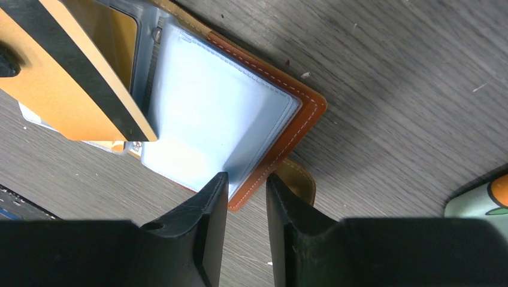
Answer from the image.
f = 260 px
Under 20 centimetres from my fingertips to the yellow card at pixel (66, 78)? Write 1 for yes and 0 for no. -> 1
